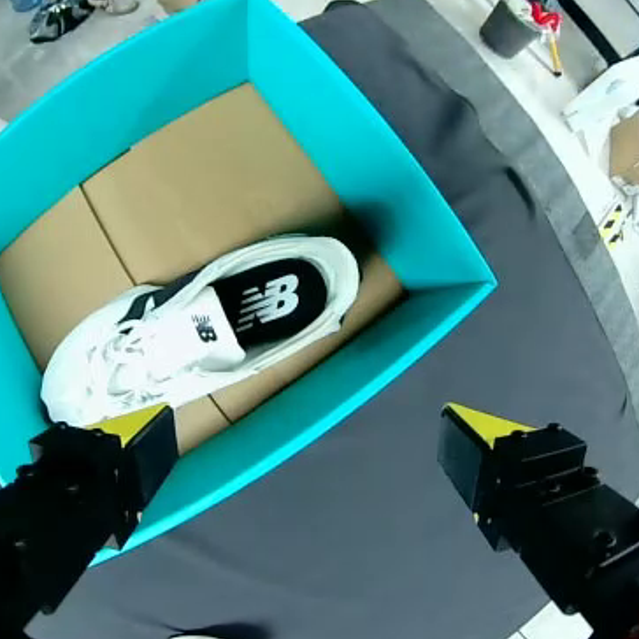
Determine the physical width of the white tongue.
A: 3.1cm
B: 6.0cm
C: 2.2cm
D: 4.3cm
D
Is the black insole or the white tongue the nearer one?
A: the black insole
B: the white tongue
B
